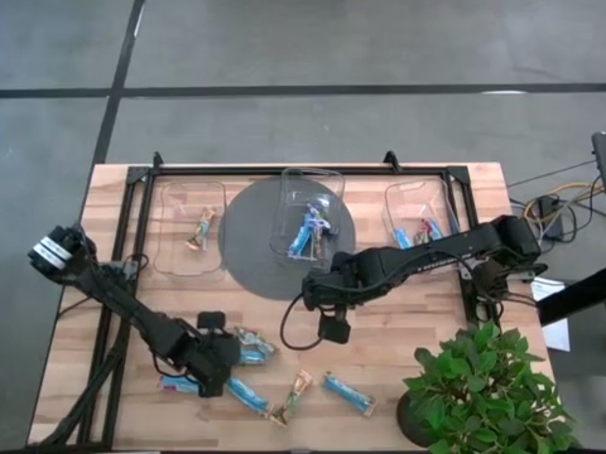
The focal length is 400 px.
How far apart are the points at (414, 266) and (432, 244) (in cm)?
4.8
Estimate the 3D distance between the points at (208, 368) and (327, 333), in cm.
23.3
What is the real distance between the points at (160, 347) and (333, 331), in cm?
32.6
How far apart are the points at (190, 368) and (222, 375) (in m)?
0.064
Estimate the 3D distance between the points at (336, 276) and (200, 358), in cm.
30.4
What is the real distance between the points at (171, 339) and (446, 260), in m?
0.501
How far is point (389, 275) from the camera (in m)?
0.652
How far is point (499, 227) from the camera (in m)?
0.694
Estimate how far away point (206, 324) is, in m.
0.917
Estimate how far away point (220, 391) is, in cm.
85.6
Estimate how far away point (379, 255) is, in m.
0.668
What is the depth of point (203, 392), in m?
0.857
